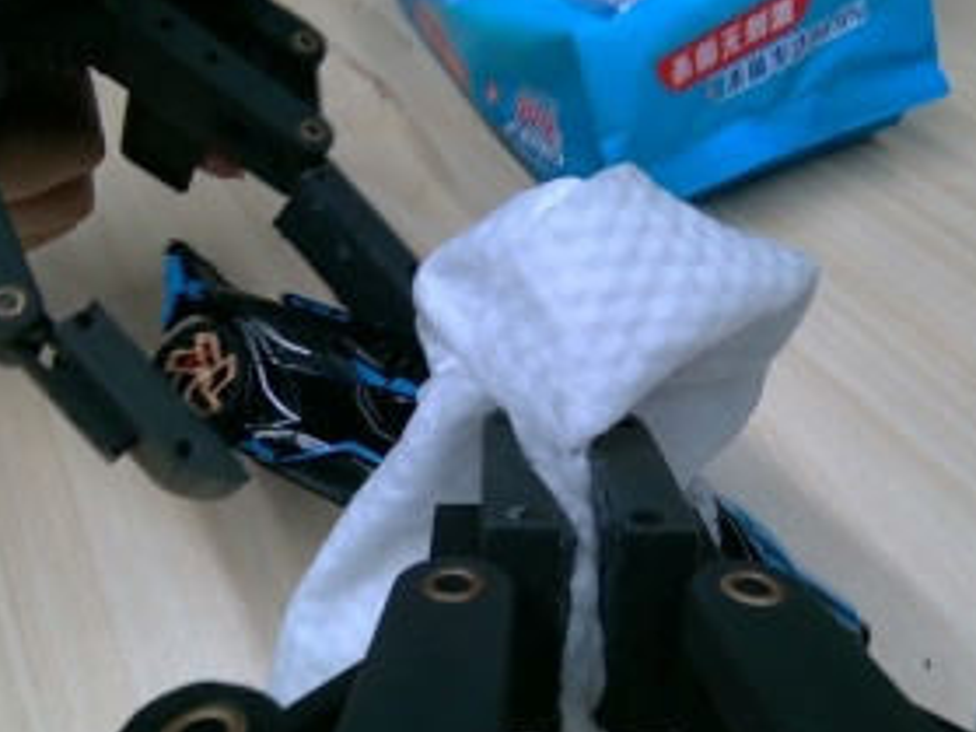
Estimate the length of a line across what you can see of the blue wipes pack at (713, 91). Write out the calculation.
Actual size ≈ 14.7 cm
Edge pixels: (467, 91), (942, 91)
Apparent size = 942 - 467 = 475 px
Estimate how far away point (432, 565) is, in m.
0.070
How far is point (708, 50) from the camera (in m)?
0.205
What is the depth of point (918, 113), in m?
0.254
